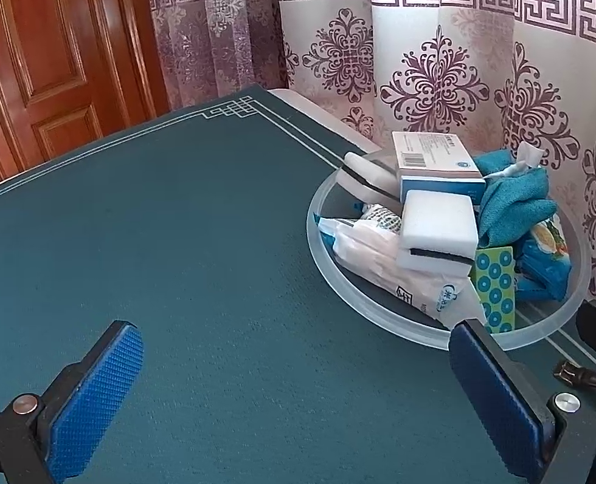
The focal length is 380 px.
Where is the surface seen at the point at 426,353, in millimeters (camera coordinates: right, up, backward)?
(81, -73, -224)

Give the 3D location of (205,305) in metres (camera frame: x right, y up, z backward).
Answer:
(-0.068, -0.047, -0.269)

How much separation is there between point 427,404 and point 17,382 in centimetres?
29.0

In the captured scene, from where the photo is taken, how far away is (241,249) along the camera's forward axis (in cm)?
31.0

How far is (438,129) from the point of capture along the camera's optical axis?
40.2 centimetres

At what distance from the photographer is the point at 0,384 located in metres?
0.210

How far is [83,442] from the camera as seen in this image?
71 mm

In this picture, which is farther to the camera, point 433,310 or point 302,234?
point 302,234

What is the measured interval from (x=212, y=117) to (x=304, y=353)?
0.399 m

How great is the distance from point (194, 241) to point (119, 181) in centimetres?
16.4

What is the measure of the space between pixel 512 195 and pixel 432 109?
0.199m

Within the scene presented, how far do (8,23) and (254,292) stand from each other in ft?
3.211

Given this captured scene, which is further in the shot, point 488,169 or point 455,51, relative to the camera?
point 455,51

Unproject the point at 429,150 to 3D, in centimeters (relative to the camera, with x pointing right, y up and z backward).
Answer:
(10.7, 7.3, -28.6)

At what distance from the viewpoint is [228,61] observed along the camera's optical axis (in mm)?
561

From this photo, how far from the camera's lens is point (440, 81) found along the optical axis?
36.3 cm

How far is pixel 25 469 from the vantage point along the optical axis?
0.150 ft

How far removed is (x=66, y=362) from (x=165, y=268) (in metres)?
0.116

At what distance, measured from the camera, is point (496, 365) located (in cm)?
8.2

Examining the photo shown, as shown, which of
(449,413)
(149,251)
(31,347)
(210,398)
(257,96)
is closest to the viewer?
(449,413)

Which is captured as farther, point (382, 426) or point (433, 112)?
point (433, 112)

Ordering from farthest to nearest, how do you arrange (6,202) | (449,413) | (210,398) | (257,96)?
(257,96), (6,202), (210,398), (449,413)

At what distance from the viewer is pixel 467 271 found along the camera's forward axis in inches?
7.95
